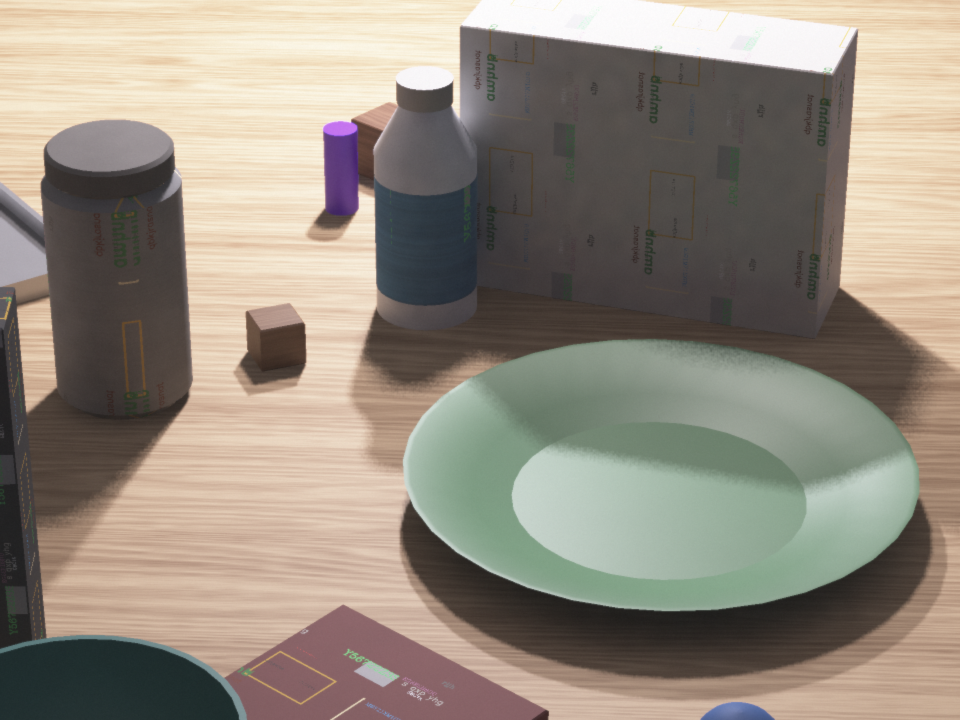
The jar at (116, 268) is it farther from camera than the cylinder at (341, 168)? (yes/no)
Answer:
no
Determine whether the bottle at (425, 207) is located at a distance greater than 3 m from the camera. (yes/no)
Answer:
no
What's the spatial distance between the jar at (116, 268) and the bottle at (425, 207)? Report lengths in m. Leave out the unit.
Answer:
0.18
